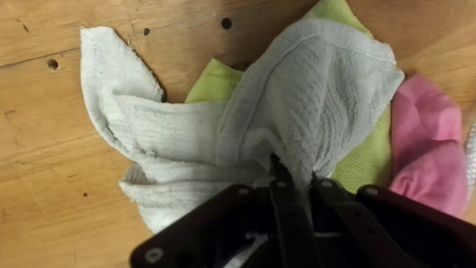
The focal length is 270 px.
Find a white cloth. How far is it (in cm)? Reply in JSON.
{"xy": [313, 93], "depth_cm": 15.6}
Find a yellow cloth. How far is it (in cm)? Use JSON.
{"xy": [364, 168], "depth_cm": 21.3}
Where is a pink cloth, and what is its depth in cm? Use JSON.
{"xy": [430, 181], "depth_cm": 19.0}
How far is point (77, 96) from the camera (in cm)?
25.9
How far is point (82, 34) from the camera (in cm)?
23.9
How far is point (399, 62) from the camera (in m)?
0.258
